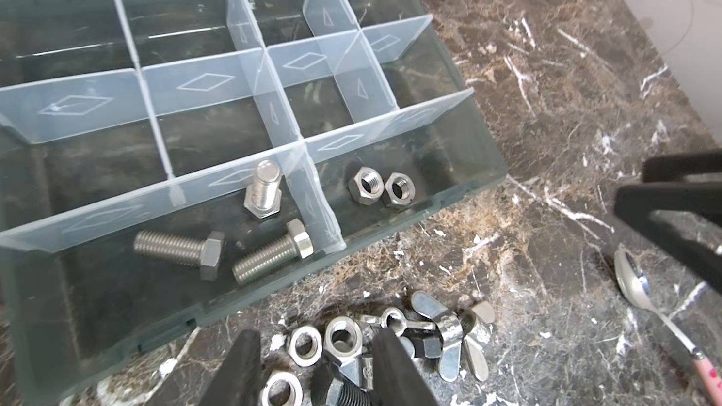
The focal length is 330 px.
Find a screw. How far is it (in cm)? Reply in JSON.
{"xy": [295, 244], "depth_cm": 20.3}
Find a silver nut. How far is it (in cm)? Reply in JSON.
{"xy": [365, 185], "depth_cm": 25.5}
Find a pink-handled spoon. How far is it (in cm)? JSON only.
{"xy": [631, 278], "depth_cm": 29.1}
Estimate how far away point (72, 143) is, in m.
0.21
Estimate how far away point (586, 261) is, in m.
0.30
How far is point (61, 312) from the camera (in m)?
0.17
